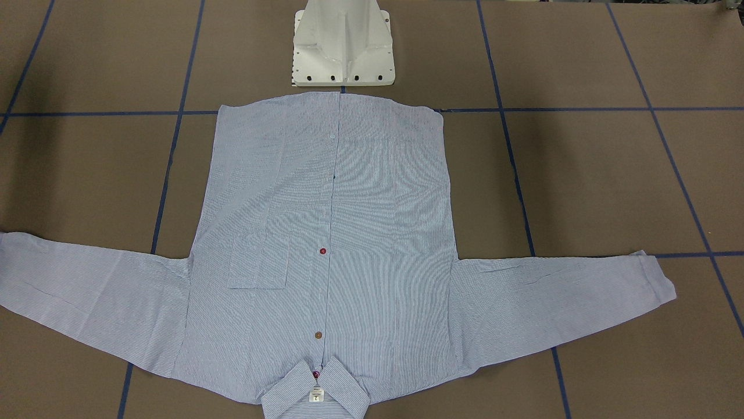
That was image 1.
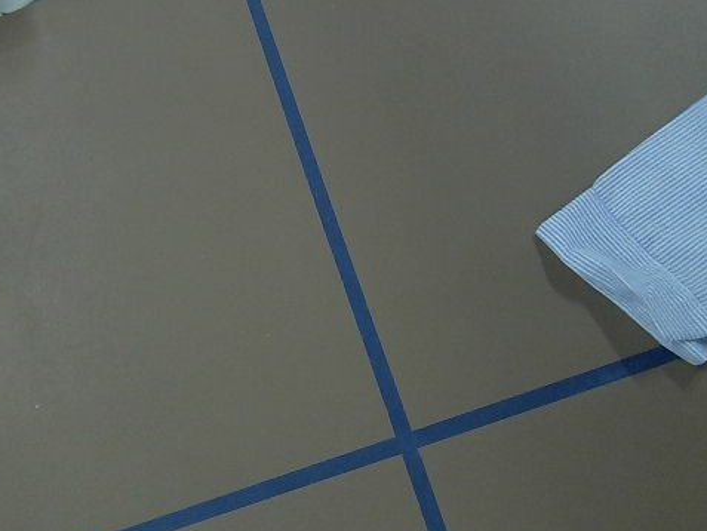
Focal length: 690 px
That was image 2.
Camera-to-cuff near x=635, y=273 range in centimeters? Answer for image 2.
40.7
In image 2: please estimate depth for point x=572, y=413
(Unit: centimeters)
40.6
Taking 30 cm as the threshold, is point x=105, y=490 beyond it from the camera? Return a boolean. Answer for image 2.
true
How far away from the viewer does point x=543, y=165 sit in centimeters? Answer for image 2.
44.3
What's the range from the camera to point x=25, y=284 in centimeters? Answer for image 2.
46.8
